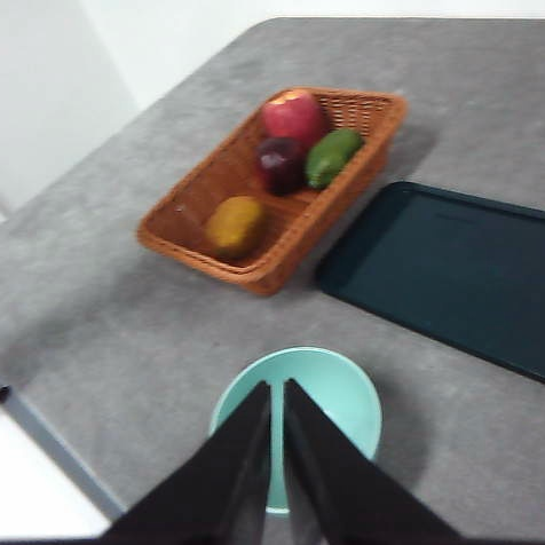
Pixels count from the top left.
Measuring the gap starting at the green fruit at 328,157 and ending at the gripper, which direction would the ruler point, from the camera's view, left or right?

left

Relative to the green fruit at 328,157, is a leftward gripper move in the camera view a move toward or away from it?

away from

